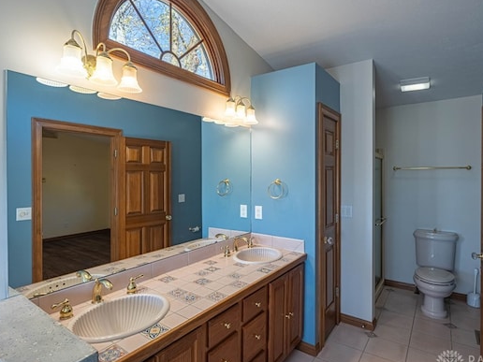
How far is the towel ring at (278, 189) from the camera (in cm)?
252.1
